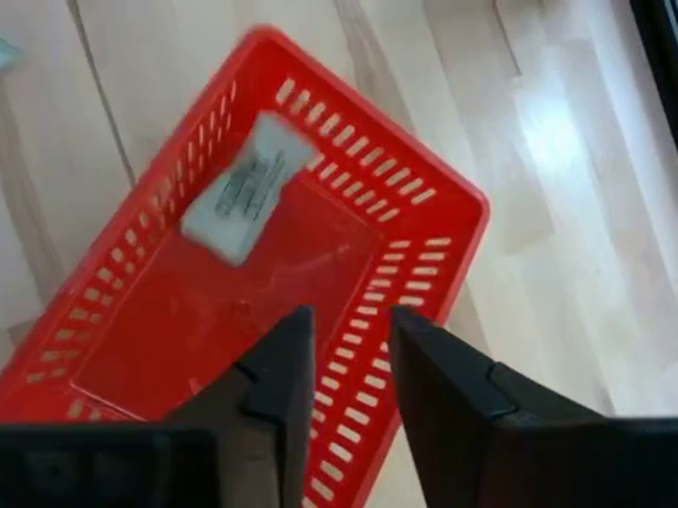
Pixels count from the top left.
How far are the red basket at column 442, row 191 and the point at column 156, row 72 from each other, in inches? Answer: 5.1 inches.
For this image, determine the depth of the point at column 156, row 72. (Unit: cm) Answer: 19.0 centimeters.
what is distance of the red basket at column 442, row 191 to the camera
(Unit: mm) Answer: 186 millimeters.
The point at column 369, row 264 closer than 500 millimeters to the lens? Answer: Yes.
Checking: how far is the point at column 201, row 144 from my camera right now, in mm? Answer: 156 millimeters.
